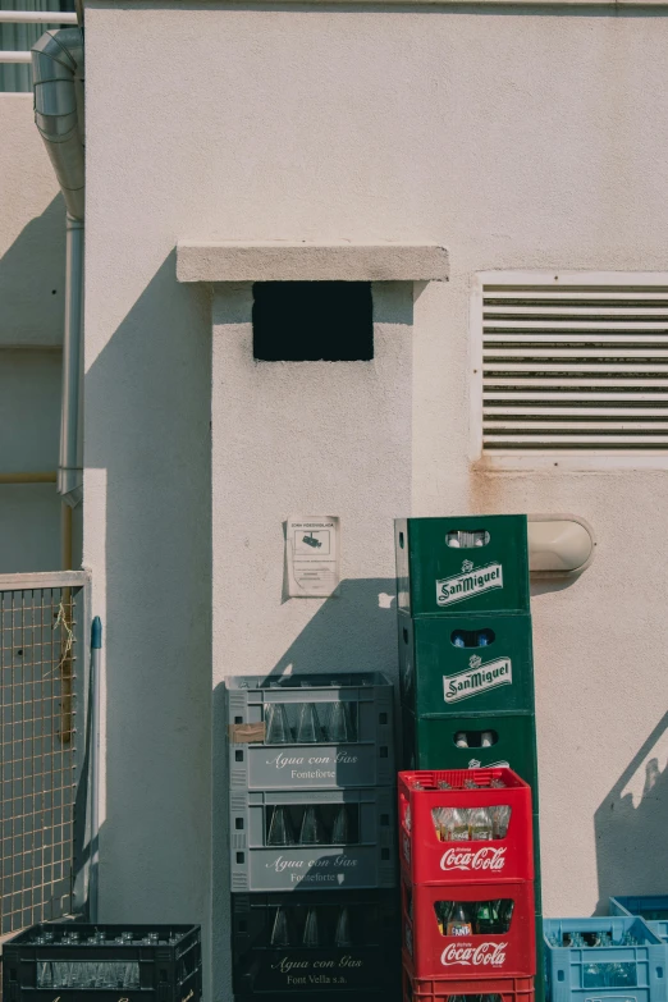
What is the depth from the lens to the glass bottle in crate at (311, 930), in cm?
519.5
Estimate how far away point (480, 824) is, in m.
4.86
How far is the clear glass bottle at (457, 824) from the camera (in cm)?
485.2
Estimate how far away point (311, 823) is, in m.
5.23
